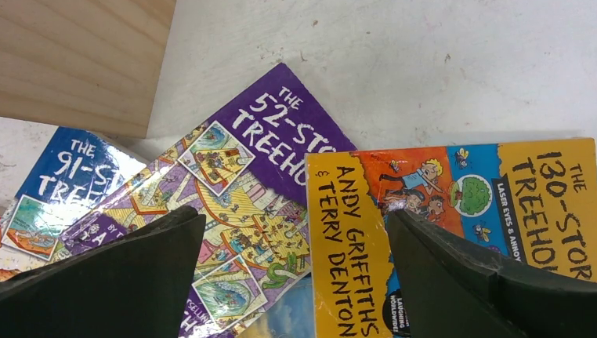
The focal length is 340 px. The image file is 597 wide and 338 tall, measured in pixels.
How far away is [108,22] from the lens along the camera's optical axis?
225 millimetres

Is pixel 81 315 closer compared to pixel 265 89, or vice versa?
pixel 81 315

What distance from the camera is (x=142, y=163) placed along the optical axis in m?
0.257

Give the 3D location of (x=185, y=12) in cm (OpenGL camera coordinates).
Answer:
(-9.5, 13.1, -28.4)

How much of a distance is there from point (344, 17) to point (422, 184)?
0.475ft

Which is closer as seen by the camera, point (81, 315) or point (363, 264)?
point (81, 315)

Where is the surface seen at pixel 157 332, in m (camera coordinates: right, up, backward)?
(-0.043, -0.050, -0.103)

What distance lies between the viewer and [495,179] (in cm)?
22.3

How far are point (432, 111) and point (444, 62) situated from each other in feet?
0.128

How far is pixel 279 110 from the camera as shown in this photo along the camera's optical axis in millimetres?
245

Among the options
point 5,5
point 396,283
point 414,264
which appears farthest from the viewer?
point 396,283

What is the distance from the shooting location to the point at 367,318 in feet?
0.710

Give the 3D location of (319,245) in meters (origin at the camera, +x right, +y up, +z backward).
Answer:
(0.013, -0.049, -0.219)

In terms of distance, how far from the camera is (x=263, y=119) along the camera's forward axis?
24.4 centimetres

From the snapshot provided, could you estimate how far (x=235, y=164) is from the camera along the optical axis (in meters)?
0.240

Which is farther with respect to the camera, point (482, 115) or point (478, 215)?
point (482, 115)

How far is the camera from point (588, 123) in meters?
0.245

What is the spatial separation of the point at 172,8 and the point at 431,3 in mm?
210

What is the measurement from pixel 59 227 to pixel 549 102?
0.375 metres

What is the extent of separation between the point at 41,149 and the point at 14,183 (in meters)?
0.040

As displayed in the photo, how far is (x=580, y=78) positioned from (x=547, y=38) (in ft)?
0.127

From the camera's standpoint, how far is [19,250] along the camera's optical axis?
0.248m

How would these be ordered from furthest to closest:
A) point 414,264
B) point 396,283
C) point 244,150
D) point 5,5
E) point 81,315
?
point 244,150 → point 396,283 → point 5,5 → point 414,264 → point 81,315
